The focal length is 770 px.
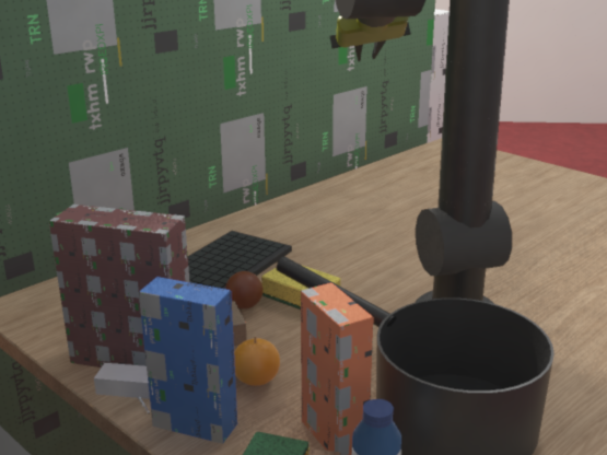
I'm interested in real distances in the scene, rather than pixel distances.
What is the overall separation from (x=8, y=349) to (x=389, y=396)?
578mm

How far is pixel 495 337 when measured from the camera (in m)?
0.96

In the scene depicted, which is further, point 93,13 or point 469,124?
point 93,13

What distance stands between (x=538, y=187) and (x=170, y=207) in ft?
2.55

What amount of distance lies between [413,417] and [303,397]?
0.14 meters

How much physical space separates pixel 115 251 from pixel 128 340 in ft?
0.42

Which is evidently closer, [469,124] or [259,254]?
[469,124]

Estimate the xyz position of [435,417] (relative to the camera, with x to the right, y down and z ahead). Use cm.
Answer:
(14.0, 20.1, 81.1)

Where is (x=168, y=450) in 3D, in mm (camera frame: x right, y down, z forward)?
(-153, 253, 885)

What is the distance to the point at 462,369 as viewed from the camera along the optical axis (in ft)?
3.28

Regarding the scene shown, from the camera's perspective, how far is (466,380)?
39.18 inches

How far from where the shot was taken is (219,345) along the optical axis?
843 millimetres

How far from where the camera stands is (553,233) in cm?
142.4

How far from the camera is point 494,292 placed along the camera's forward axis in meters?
1.22

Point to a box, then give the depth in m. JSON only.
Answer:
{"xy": [189, 358], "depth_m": 0.860}

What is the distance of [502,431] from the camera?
812 mm

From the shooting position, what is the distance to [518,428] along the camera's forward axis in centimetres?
82.1
